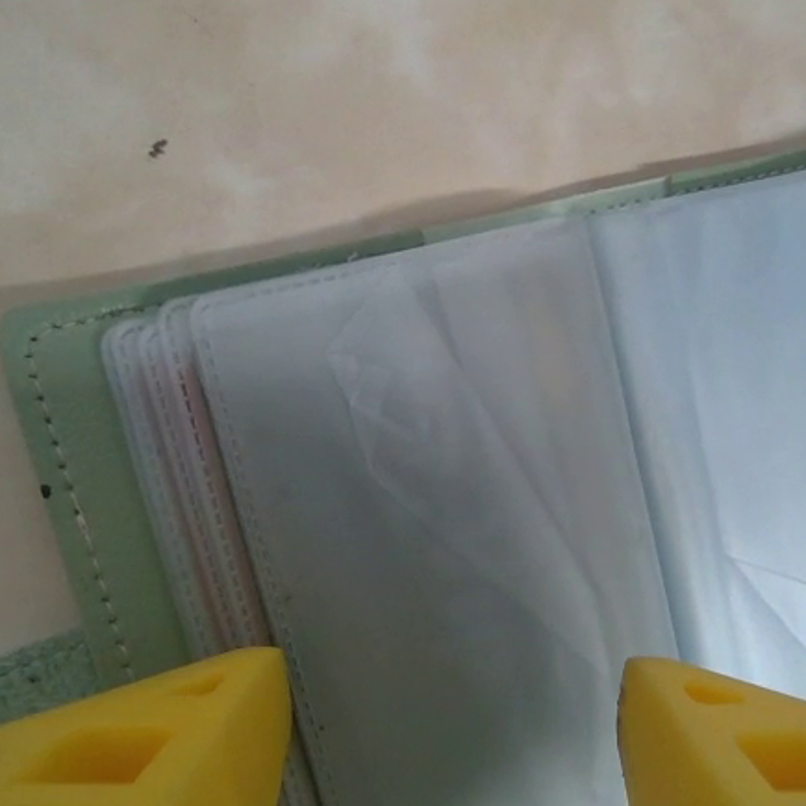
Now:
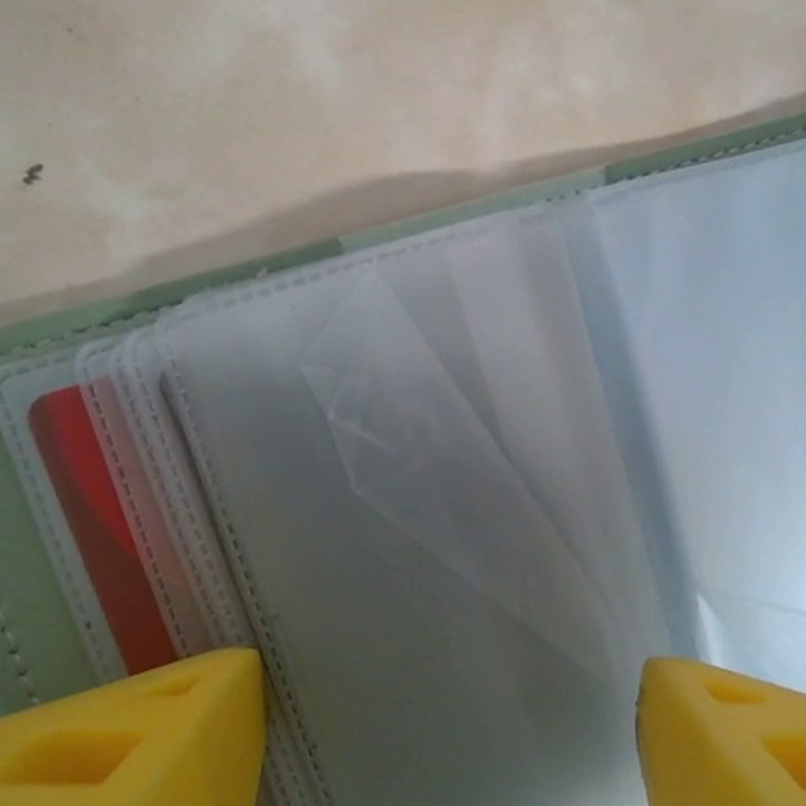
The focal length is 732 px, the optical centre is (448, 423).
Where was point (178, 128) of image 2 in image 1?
[287, 113]
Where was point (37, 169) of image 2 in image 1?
[162, 144]
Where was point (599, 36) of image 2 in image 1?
[653, 50]
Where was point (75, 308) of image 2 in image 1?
[189, 273]
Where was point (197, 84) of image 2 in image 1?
[304, 74]
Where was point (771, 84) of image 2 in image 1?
[801, 100]
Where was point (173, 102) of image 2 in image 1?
[283, 90]
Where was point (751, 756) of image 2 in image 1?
on the gripper
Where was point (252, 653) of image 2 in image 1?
on the gripper
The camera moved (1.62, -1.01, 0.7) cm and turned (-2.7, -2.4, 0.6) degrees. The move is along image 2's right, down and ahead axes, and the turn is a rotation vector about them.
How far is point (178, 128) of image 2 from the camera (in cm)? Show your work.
Same point in image 1: (287, 113)
Lens distortion: small
Corrected for the turn = (287, 113) rotated by (2.7, 2.4, -0.6) degrees = (312, 76)
Parallax in x = 312 - 178 = 134 px
Pixels from centre = 312 - 448 = -136 px
Depth = (focal length * move right - pixels from centre * move ahead) / parallax = (732 * 1.62 - (-136) * 0.7) / 134 = (1185.84 - (-95.2)) / 134 = 1281.04 / 134 = 9.6 cm
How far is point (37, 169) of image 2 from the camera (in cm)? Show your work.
Same point in image 1: (162, 144)
Lens distortion: small
Corrected for the turn = (162, 144) rotated by (2.7, 2.4, -0.6) degrees = (189, 111)
Parallax in x = 189 - 37 = 152 px
Pixels from centre = 189 - 448 = -259 px
Depth = (focal length * move right - pixels from centre * move ahead) / parallax = (732 * 1.62 - (-259) * 0.7) / 152 = (1185.84 - (-181.3)) / 152 = 1367.14 / 152 = 9.0 cm
